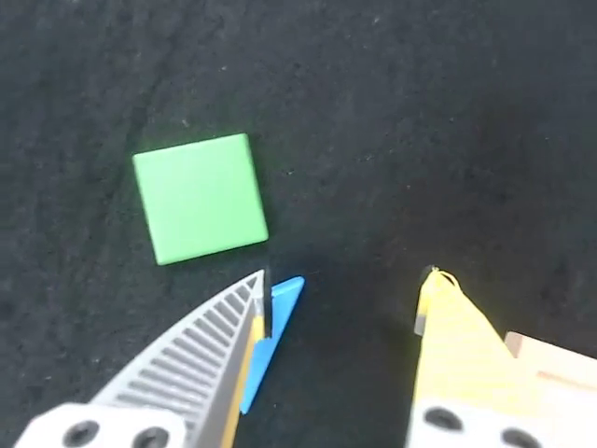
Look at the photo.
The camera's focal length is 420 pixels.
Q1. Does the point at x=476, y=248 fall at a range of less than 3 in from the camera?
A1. no

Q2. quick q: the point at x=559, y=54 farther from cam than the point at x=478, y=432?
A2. yes

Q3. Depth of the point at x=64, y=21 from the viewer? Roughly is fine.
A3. 5 in

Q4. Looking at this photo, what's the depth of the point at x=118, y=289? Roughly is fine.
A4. 5 in

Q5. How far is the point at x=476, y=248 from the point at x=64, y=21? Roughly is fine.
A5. 6 in

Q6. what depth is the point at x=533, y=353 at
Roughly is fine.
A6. 6 in

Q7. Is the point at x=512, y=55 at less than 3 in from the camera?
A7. no

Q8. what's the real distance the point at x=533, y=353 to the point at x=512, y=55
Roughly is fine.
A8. 4 in

